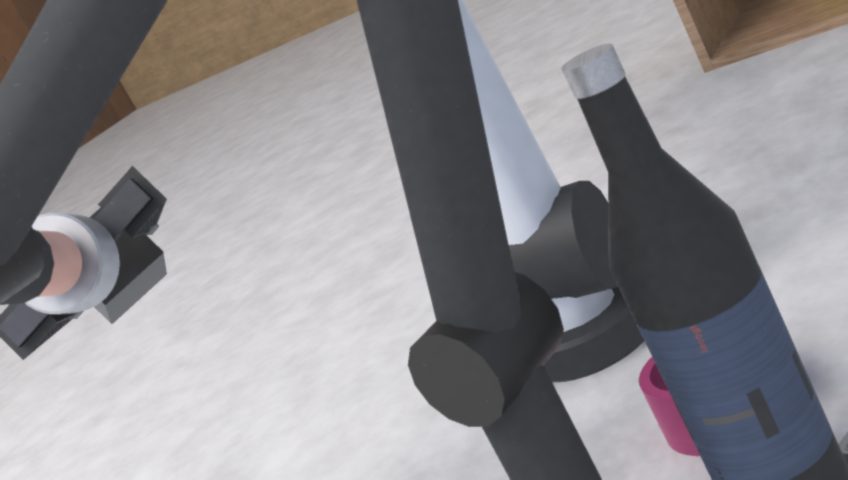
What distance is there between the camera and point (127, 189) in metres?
0.81

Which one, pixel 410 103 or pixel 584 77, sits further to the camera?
pixel 584 77

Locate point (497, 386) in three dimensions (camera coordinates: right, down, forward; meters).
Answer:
(0.038, 0.076, 0.652)

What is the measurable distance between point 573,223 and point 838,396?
0.833ft

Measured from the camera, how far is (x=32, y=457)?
1546 millimetres

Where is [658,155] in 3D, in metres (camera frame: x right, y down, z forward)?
(0.126, -0.046, 0.674)

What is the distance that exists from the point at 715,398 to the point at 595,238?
34.0 cm

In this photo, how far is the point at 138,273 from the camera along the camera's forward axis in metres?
0.84

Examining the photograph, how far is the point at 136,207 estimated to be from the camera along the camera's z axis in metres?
0.80

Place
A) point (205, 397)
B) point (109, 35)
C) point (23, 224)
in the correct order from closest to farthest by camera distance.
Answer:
point (109, 35), point (23, 224), point (205, 397)

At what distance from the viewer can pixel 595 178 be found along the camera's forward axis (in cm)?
148.0

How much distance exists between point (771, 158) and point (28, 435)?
1.00 meters

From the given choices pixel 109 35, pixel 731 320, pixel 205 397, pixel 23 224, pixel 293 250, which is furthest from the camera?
pixel 293 250

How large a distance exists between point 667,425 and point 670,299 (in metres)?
0.20

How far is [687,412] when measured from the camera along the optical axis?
71.4 cm

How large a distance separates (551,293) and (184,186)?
1906mm

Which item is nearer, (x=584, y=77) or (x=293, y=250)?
(x=584, y=77)

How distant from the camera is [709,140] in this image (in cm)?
140.9

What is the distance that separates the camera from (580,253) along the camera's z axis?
3.251 feet

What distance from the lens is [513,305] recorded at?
0.66 m

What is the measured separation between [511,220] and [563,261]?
2.09 inches

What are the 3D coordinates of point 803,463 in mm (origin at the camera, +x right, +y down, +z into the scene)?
(214, 126, 704)
